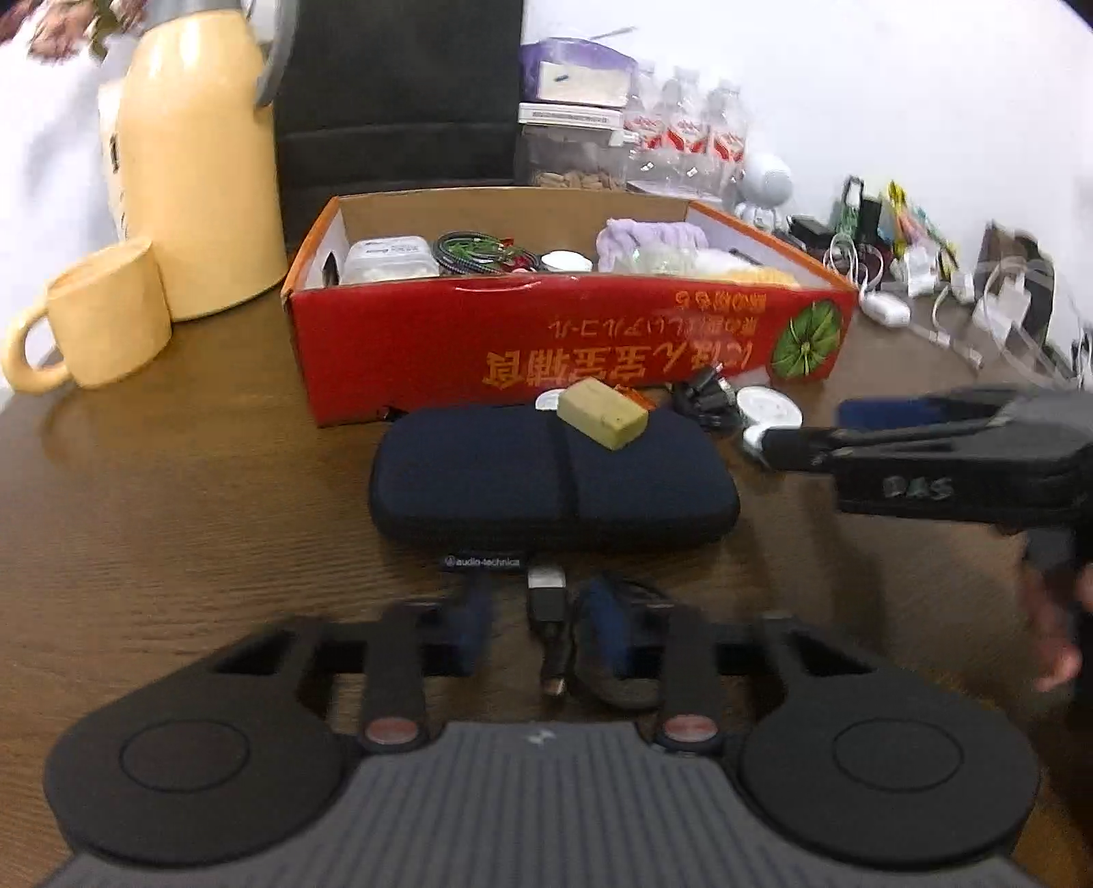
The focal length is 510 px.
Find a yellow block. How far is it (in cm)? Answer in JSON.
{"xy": [602, 414], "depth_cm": 19.4}
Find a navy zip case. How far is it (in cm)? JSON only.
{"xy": [554, 479], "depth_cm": 18.0}
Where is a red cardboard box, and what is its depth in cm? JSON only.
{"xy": [568, 342], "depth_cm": 23.6}
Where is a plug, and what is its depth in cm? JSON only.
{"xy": [547, 602], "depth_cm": 16.1}
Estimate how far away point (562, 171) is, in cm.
46.6
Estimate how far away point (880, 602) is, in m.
0.173
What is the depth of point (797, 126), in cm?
55.9
